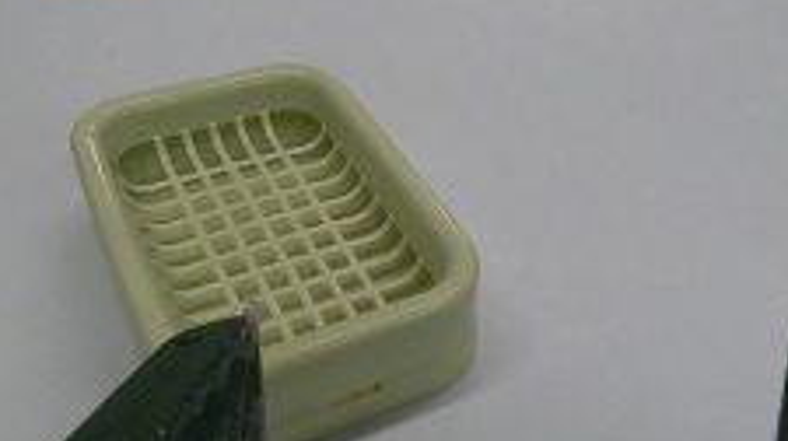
(1) How wide must the gripper open to fit around the pale green slatted dish?
Solution: Looks like 3.2 in.
